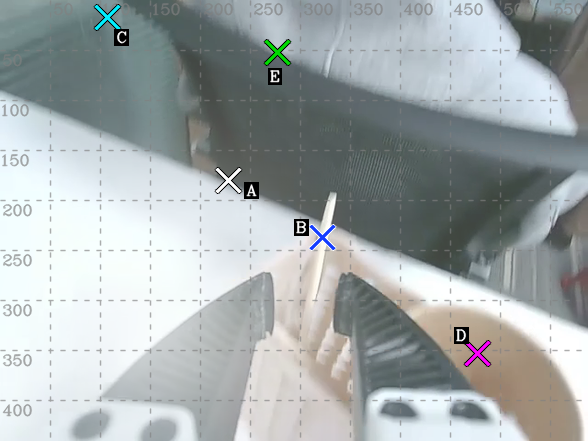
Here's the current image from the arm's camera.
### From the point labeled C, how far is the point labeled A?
46.7 centimeters

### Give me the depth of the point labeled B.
22.4 centimeters

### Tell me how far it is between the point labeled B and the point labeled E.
20.3 centimeters

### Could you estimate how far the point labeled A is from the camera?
66.4 centimeters

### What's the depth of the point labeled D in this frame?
20.1 centimeters

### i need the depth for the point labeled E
35.4 centimeters

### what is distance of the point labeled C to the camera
83.1 centimeters

